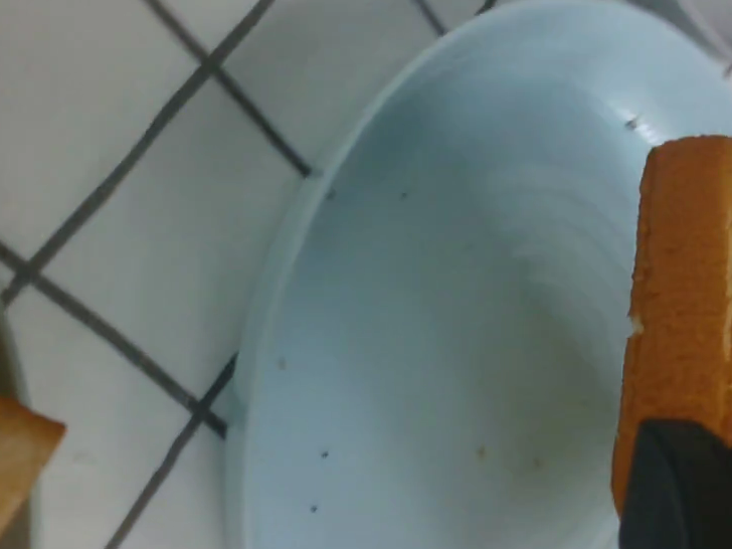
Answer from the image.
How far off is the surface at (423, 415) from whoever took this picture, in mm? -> around 193 millimetres
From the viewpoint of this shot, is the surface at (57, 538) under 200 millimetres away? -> yes
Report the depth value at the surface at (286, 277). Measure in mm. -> around 161 millimetres
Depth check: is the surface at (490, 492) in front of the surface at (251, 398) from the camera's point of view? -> no
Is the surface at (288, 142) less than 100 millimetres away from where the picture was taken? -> no
